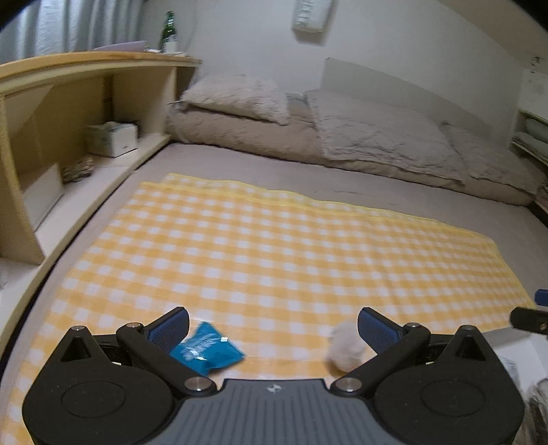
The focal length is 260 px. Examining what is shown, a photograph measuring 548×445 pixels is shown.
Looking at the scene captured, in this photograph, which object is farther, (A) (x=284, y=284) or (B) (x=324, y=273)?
(B) (x=324, y=273)

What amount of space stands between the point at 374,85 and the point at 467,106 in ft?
2.110

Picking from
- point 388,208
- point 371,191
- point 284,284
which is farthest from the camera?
point 371,191

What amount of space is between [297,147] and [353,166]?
8.44 inches

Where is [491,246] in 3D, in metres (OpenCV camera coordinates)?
(0.678, -0.010, 0.583)

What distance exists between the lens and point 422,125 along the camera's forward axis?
93.2 cm

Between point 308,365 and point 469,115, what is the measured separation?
1.637 m

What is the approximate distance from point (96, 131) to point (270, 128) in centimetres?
56.4

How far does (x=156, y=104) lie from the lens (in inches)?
27.98

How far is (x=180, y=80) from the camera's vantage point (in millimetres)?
764

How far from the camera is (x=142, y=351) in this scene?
7.3 centimetres

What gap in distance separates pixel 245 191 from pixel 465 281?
54.5 cm

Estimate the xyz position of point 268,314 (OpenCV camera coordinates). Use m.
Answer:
(-0.007, 0.084, 0.327)

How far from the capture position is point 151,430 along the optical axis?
4.0 centimetres

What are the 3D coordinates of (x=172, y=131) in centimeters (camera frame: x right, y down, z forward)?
(-34.5, -40.4, 75.8)

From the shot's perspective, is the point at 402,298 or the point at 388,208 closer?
the point at 402,298

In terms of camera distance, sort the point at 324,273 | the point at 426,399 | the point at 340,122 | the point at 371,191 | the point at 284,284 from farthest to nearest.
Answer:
the point at 340,122, the point at 371,191, the point at 324,273, the point at 284,284, the point at 426,399

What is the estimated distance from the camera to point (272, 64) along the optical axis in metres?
0.941

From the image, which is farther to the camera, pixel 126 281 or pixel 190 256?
pixel 190 256

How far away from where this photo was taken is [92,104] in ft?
1.884

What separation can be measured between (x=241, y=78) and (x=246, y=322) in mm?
864

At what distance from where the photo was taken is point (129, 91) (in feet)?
2.195

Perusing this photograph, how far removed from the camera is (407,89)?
0.986 m
